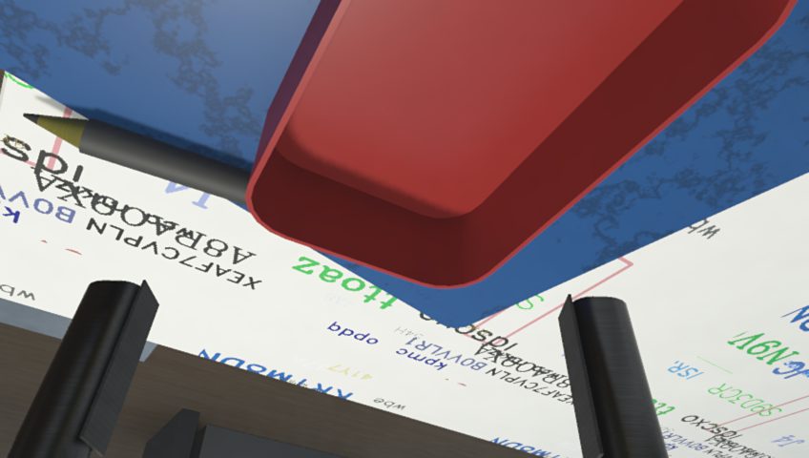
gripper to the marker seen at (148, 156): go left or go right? Left
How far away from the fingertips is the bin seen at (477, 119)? 17.1 cm
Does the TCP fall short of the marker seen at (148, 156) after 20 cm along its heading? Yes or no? No
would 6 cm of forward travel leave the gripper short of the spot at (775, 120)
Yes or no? Yes
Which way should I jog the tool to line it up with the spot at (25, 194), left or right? Left
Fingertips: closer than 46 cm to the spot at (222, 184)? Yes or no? Yes
